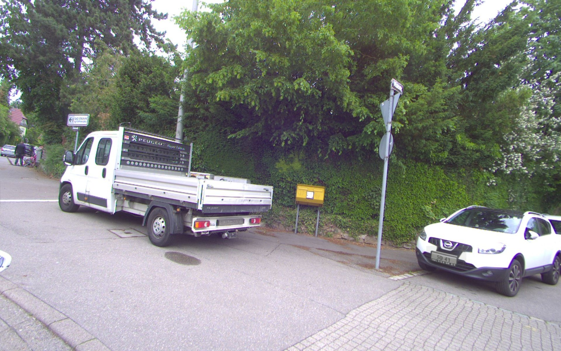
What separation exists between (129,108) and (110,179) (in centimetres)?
573

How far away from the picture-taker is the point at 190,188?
5.01 meters

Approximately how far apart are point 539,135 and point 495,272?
26.7ft

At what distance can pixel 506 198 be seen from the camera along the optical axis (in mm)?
10342

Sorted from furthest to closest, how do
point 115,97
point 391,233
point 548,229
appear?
point 115,97, point 391,233, point 548,229

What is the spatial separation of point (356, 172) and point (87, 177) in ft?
23.9

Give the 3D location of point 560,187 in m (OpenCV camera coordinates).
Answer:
(11.10, 0.16, 11.47)

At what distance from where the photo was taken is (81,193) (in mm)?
7143

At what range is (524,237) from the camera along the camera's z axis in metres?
5.78

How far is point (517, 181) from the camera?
10577mm

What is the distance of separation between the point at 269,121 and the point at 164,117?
4313mm

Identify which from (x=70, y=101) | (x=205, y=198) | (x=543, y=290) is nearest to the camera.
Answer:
(x=205, y=198)

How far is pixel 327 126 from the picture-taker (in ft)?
27.1

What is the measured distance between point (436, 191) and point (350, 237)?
3043 mm

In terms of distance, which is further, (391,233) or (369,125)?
(391,233)

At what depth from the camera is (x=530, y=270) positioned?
5845mm

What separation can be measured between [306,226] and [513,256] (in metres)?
5.16

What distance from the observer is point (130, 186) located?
5934 millimetres

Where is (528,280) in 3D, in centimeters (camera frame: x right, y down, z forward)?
(598, 227, 699)

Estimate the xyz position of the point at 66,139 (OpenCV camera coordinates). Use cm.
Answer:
(-1170, -226, 1566)

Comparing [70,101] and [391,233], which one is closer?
[391,233]

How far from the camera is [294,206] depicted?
912 centimetres

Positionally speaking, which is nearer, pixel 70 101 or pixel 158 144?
pixel 158 144
